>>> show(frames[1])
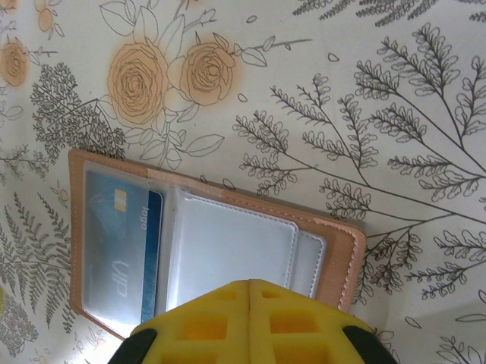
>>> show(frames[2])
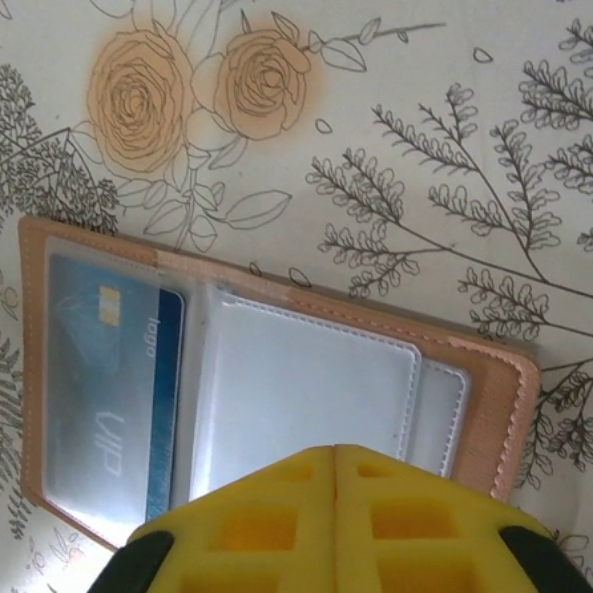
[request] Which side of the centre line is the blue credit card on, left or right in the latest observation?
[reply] Left
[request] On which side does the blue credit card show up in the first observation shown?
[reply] Left
